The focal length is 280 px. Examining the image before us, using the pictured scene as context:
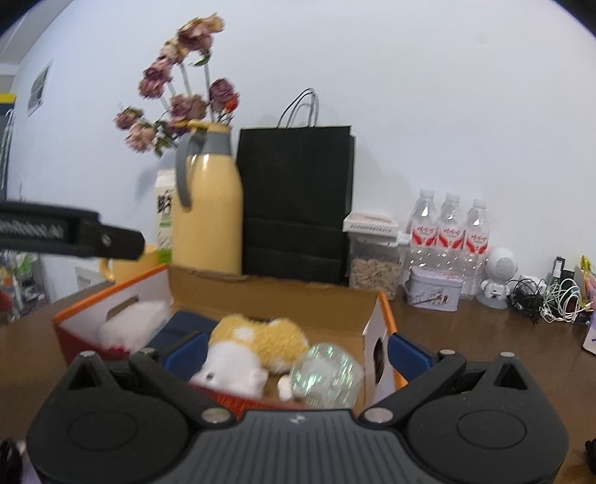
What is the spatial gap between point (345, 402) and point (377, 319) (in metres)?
0.143

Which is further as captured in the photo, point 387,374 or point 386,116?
point 386,116

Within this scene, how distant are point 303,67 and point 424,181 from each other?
40.5 centimetres

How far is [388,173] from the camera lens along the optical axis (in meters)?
0.574

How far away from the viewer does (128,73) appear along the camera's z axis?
0.690 meters

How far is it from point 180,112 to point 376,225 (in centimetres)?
44.1

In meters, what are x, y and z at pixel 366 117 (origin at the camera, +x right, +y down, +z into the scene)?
(0.155, -0.344, 0.551)

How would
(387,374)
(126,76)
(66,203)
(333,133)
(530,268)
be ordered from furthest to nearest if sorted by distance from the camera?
1. (66,203)
2. (126,76)
3. (530,268)
4. (333,133)
5. (387,374)

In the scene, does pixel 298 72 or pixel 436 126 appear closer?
pixel 436 126

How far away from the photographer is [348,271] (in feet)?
1.850

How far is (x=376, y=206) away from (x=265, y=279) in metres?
0.353

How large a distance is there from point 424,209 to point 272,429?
592 mm

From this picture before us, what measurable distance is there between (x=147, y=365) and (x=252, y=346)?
7.01 inches

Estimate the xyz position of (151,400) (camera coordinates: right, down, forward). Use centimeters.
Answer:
(-3.6, 3.2, 5.5)

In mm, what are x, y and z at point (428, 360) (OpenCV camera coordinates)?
(50, 35, 94)

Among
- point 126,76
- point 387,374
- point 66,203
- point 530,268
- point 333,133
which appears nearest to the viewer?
point 387,374

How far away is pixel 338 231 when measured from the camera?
0.520 metres

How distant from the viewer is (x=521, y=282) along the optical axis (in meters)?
0.483

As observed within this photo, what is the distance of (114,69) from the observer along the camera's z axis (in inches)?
27.61

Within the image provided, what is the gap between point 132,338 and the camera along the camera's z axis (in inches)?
9.69

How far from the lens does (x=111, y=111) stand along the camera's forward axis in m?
0.750

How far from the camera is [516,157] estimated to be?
462 millimetres

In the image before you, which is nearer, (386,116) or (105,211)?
(386,116)
